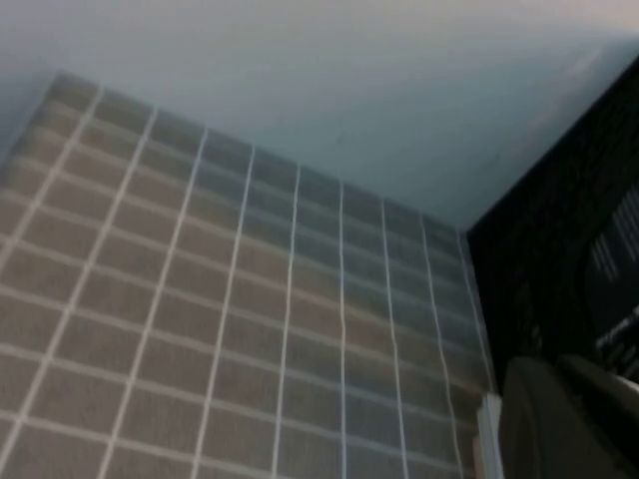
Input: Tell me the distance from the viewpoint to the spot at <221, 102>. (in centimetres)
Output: Approximately 56.9 centimetres.
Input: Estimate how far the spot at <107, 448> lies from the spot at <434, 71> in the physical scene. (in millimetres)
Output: 406 millimetres or so.
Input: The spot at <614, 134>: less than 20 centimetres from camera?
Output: no
